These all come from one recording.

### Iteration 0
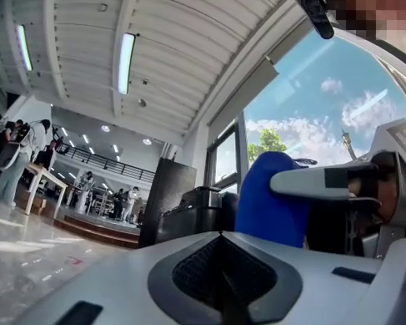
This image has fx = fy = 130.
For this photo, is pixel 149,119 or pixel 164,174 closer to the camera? Pixel 164,174
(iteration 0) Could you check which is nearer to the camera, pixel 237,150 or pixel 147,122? Pixel 237,150

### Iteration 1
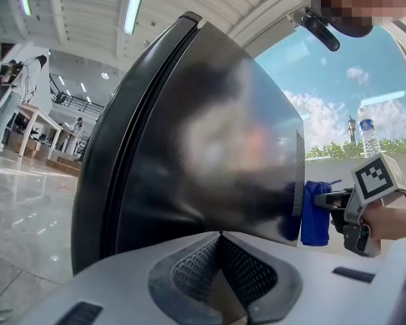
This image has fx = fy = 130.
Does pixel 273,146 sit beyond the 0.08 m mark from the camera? Yes
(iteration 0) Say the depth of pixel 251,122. 1.70 m

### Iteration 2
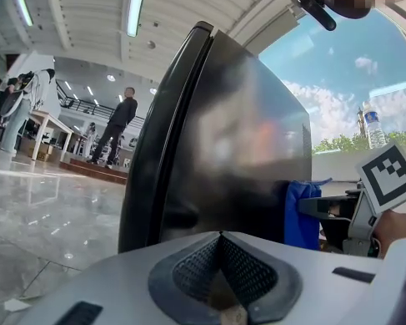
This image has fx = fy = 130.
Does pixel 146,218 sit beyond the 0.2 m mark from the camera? No
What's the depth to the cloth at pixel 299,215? 0.18 m
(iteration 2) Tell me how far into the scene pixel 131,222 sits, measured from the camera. 0.11 m
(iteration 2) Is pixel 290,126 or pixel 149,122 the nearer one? Pixel 149,122
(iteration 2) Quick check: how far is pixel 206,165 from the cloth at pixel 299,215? 0.20 m
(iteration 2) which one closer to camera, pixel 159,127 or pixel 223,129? Pixel 159,127
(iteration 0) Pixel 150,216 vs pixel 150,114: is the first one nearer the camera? Yes
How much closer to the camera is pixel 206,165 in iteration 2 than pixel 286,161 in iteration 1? 0.07 m
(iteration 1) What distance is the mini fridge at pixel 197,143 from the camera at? 0.13 m
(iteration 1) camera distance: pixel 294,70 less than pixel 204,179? No
